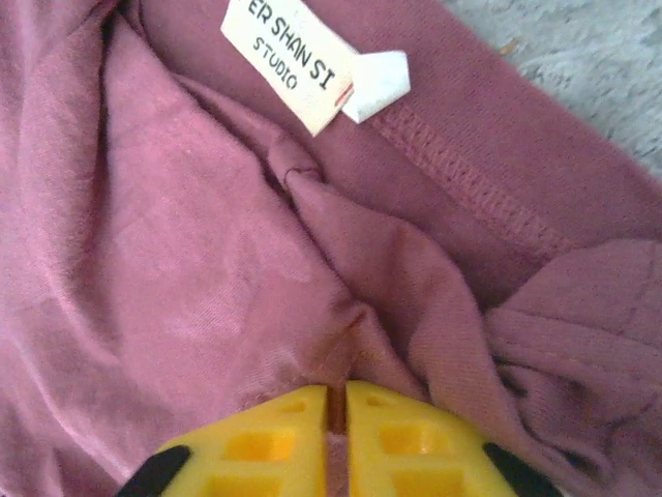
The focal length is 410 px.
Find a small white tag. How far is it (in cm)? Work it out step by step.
Location: (377, 83)
Endpoints: (372, 52), (378, 112)
Size in pixels = √((378 − 372)² + (112 − 52)²) = 60 px
Actual size ≈ 1.1 cm
Depth = focal length × actual size ÷ size in pixels = 410 × 1.1 ÷ 60 = 7.5 cm
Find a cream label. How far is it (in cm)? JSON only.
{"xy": [295, 62], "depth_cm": 8.7}
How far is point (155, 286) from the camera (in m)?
0.115
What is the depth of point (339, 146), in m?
0.087
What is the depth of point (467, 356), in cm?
7.1
